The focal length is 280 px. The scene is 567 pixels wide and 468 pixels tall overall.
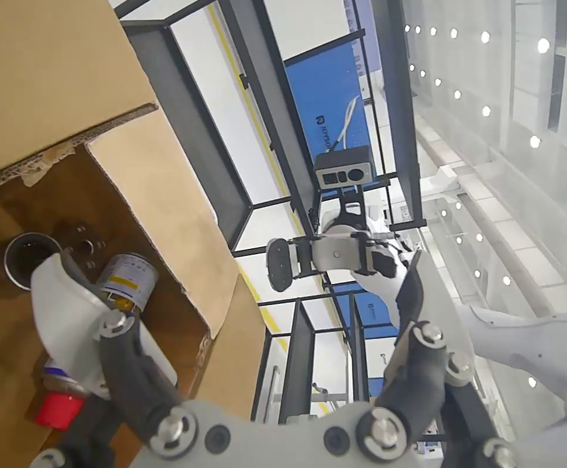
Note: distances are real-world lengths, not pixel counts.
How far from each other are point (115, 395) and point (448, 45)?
21.241 feet

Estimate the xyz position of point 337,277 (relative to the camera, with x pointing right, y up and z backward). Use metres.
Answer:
(0.762, -0.622, -3.973)

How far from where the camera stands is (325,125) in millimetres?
2879

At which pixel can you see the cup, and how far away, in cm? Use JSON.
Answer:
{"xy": [30, 258], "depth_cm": 23.0}

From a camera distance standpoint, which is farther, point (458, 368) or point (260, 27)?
point (260, 27)

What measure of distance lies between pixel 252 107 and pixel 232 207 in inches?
82.35

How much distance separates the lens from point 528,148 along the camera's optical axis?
176.48 inches

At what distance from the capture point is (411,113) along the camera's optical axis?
677mm

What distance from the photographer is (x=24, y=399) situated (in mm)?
244

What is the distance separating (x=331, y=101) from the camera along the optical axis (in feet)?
8.965

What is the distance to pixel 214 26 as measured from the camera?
2.446 meters

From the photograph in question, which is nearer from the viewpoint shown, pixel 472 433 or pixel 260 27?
pixel 472 433

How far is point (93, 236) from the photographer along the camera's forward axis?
32.4 centimetres

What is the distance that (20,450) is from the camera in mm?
228

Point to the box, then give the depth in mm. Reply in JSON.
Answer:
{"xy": [9, 45], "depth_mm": 151}

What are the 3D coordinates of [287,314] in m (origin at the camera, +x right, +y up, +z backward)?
(0.038, -0.739, -2.569)

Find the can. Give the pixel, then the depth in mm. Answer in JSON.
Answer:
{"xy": [127, 282], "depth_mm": 322}

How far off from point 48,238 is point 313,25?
2844mm

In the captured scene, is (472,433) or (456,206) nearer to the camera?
(472,433)

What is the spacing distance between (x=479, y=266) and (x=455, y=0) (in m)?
4.476
